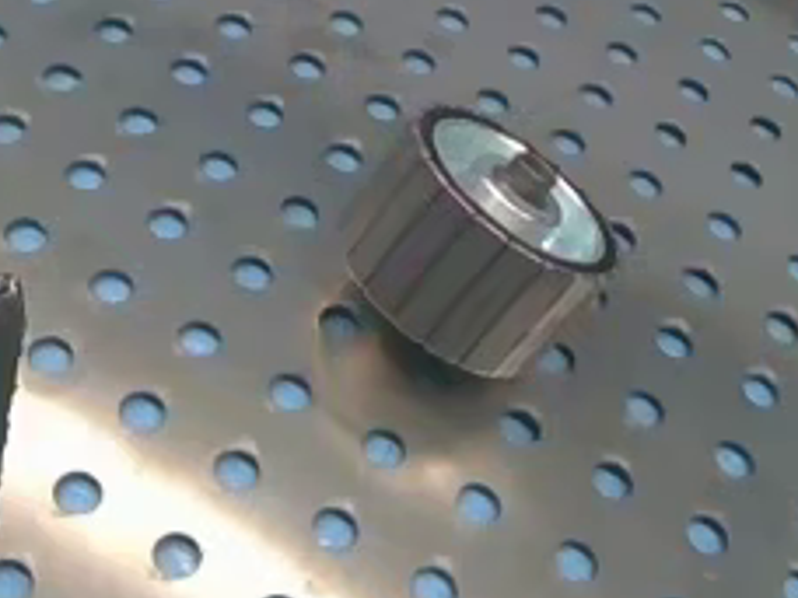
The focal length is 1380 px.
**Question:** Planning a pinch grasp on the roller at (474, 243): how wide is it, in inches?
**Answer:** Probably around 1.5 in.

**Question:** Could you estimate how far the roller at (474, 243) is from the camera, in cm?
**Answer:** Approximately 20.4 cm.

